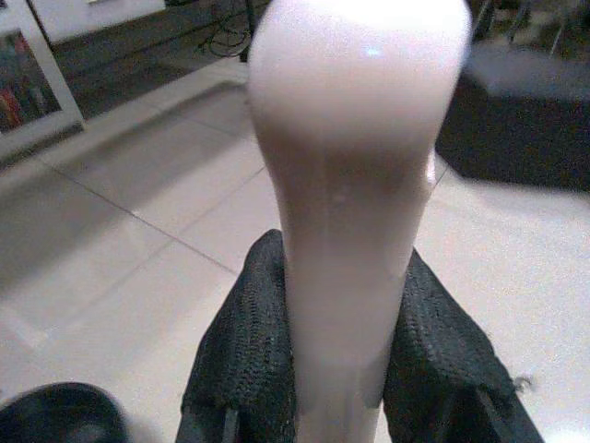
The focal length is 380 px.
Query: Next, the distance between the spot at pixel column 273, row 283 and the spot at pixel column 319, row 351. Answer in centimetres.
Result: About 1.5 centimetres
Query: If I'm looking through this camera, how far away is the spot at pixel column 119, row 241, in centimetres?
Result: About 100.6 centimetres
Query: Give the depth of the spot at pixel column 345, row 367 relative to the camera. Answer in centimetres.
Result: About 6.5 centimetres
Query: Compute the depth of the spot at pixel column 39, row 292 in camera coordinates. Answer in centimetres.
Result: About 90.4 centimetres
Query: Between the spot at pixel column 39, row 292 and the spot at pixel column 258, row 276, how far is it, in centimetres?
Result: About 105.1 centimetres
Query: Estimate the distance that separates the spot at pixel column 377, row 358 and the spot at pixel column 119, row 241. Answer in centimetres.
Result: About 106.3 centimetres
